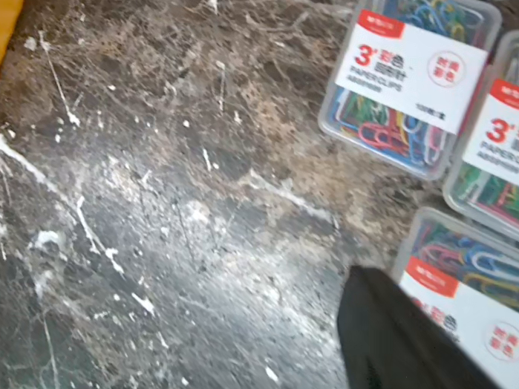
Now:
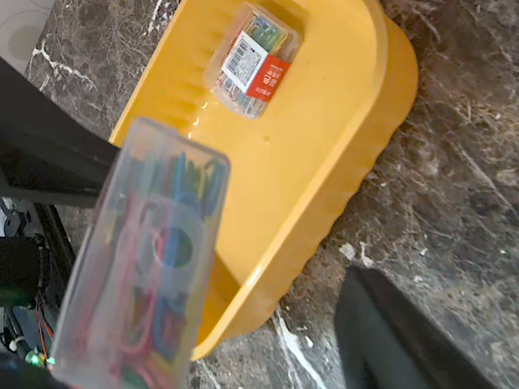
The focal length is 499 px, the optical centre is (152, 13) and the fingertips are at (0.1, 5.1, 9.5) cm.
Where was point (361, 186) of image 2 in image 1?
out of view
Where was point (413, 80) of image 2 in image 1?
out of view
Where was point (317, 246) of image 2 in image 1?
[3, 47]
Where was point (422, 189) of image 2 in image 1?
out of view
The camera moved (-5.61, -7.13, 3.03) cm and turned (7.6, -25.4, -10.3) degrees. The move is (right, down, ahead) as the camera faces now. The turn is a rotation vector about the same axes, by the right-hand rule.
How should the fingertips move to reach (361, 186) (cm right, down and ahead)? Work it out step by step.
Match in image 1: out of view, so can't triangulate
Depth ≈ 30.3 cm
Right of the camera ≈ 12.7 cm
Down from the camera ≈ 9.8 cm
Offset = (right, down, depth) - fingertips = (12.7, 9.8, 30.3) - (0.1, 5.1, 9.5) = (12.6, 4.7, 20.8) cm
Between the fingers? no
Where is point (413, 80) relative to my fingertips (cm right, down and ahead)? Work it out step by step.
Match in image 1: out of view, so can't triangulate
Depth ≈ 27.7 cm
Right of the camera ≈ 14.5 cm
Down from the camera ≈ 3.5 cm
Offset = (right, down, depth) - fingertips = (14.5, 3.5, 27.7) - (0.1, 5.1, 9.5) = (14.4, -1.6, 18.2) cm
Between the fingers? no
